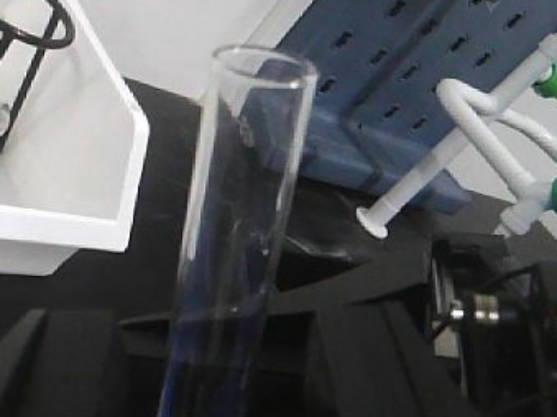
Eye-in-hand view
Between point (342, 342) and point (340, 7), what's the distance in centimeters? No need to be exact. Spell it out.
Seventy-five centimetres
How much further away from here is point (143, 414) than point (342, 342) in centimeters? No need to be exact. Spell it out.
Eight centimetres
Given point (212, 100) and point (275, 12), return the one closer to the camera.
Point (212, 100)
